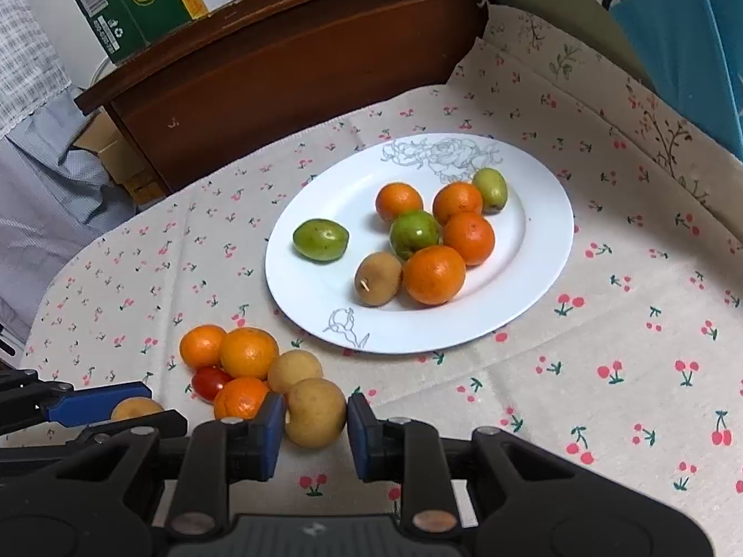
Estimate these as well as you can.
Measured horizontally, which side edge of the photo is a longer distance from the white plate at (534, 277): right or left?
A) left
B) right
A) left
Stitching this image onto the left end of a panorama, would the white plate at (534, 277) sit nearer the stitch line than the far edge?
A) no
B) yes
B) yes
